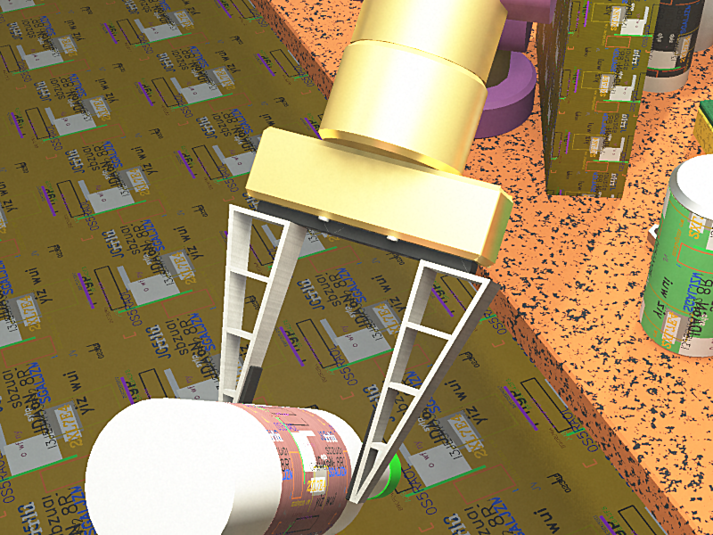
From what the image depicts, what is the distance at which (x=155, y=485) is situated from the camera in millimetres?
410

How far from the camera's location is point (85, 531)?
1.691m

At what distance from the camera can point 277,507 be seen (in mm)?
435

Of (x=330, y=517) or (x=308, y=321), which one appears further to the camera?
(x=308, y=321)

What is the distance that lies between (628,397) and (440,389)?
1167 mm

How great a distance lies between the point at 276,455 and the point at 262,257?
171.1cm

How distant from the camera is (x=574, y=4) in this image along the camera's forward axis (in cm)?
78.0

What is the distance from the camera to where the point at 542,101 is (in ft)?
3.150

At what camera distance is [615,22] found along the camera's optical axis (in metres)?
0.786

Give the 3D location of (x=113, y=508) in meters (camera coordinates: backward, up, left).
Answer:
(-0.414, -0.086, 0.087)

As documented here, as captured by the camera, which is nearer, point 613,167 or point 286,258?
point 286,258

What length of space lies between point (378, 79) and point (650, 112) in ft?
1.761

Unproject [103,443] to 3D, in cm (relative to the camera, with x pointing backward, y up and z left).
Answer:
(-41.9, -6.4, 9.1)

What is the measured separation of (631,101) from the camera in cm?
82.7

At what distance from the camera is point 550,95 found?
2.936ft

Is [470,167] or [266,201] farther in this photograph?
[470,167]

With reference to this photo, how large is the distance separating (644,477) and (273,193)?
0.317m
